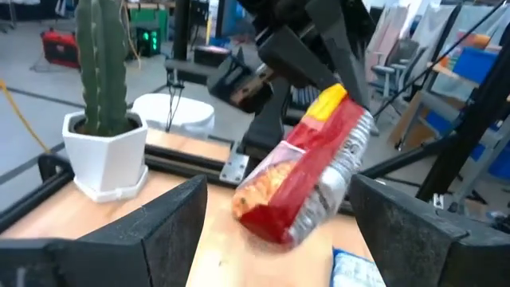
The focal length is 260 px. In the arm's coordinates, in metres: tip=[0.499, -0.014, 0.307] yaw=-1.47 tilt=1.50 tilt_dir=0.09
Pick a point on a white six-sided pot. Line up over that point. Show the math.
White six-sided pot: pixel (104, 147)
Going straight down, the gripper lands at: (277, 204)
Error right in the image ≈ -0.236 m
Error up in the image ≈ 0.286 m
Image right, in the arm's axes = (cos(yaw), sin(yaw)) = (cos(-1.47), sin(-1.47)) = (0.101, -0.995)
Image up, in the arm's axes = (-sin(yaw), cos(yaw)) = (0.995, 0.101)
Move = error right × image right + error up × image up = -0.236 × (0.101, -0.995) + 0.286 × (0.995, 0.101) = (0.261, 0.264) m
New position = tip + move = (0.499, -0.014) + (0.261, 0.264) = (0.760, 0.250) m
Length of the move = √(0.261² + 0.264²) = 0.371 m
Lined up already (within 0.02 m)? 0.371 ≥ 0.02, so no
